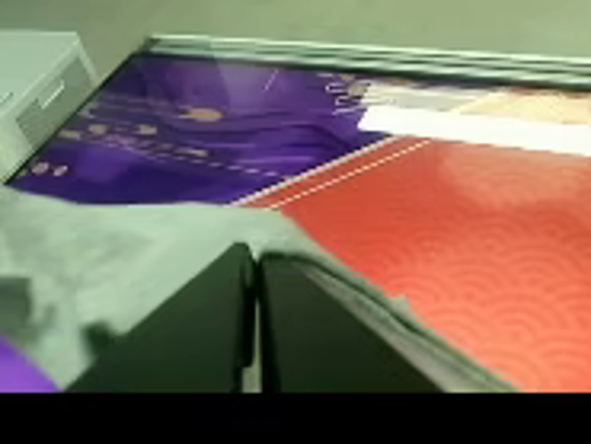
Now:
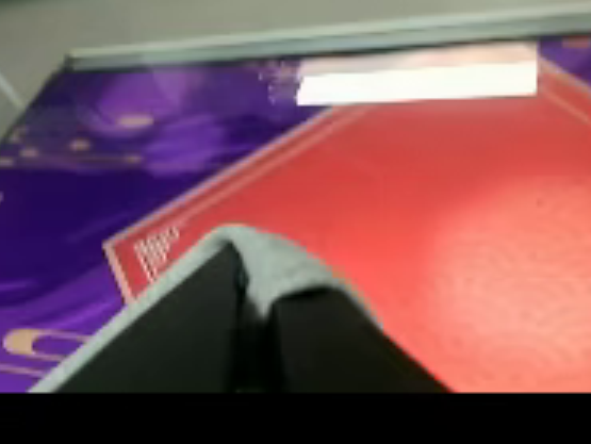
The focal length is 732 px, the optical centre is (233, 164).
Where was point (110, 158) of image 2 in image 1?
[173, 146]
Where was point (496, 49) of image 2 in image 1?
[576, 95]
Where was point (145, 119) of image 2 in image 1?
[214, 114]
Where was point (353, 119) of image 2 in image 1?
[417, 145]
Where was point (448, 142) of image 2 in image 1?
[511, 182]
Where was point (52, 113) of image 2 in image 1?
[125, 94]
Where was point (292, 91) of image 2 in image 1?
[359, 109]
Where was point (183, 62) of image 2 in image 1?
[258, 62]
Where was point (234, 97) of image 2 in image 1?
[303, 105]
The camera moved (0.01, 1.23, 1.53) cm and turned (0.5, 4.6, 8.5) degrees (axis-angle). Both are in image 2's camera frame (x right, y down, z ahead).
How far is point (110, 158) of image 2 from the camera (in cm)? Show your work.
Match in image 1: (173, 146)
Lens distortion: small
Without the rotation = (173, 146) rotated by (-0.5, -4.6, -8.5) degrees = (112, 166)
Parallax in y = 166 - 158 = 8 px, too small to triangulate
Depth by eye ≈ 117.2 cm
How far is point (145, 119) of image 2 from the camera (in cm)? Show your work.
Match in image 1: (214, 114)
Lens distortion: small
Without the rotation = (214, 114) rotated by (-0.5, -4.6, -8.5) degrees = (148, 128)
Parallax in y = 128 - 119 = 9 px, too small to triangulate
Depth by eye ≈ 120.9 cm
